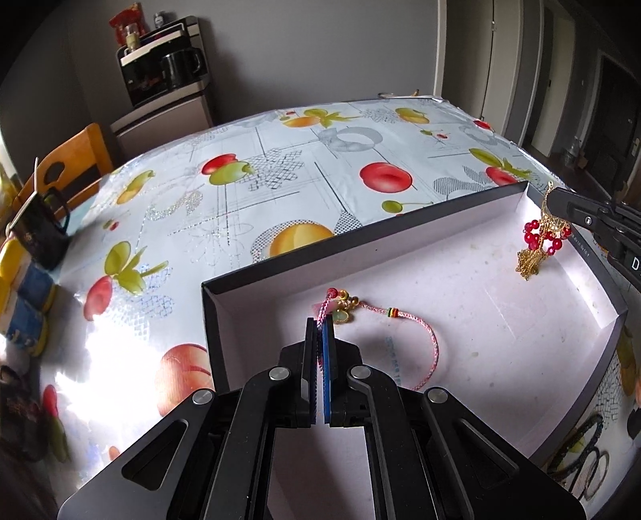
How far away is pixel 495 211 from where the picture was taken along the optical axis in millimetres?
183

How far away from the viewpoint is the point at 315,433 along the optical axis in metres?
0.110

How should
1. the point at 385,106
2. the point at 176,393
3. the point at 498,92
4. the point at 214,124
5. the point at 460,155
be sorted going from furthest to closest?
the point at 498,92
the point at 214,124
the point at 385,106
the point at 460,155
the point at 176,393

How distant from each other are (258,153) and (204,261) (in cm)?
18.1

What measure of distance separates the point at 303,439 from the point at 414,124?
427 millimetres

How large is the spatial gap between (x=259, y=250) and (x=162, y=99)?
876mm

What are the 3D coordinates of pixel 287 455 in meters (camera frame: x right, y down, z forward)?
(-0.018, 0.102, 0.102)

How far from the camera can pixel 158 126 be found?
0.649 m

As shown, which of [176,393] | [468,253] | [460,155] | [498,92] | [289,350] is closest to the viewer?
[289,350]

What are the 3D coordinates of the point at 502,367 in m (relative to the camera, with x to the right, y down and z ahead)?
(0.115, 0.066, 0.116)

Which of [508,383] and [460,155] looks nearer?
[508,383]

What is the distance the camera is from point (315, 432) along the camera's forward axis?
0.363 ft

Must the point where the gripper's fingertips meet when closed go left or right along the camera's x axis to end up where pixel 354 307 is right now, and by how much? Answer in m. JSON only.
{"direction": "right", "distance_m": 0.021}

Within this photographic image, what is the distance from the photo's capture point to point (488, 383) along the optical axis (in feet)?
0.368

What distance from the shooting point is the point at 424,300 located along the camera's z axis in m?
0.152

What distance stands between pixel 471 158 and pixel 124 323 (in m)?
0.437

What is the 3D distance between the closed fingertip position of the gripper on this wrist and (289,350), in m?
0.036

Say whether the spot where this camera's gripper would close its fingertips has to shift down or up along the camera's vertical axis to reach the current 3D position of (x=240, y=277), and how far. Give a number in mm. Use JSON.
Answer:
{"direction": "up", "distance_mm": 28}

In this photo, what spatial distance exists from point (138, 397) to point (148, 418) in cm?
1.9

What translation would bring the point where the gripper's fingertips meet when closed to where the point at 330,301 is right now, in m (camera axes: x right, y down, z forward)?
(0.006, -0.012, 0.019)

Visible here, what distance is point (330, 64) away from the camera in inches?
37.09

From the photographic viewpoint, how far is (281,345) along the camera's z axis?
0.467 ft

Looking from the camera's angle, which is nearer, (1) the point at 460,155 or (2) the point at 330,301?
(2) the point at 330,301

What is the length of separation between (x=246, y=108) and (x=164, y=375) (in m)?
1.259

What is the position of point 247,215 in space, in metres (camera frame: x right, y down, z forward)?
(-0.069, -0.047, 0.222)

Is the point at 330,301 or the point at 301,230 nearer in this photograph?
the point at 330,301

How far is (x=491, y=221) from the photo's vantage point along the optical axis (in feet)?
0.623
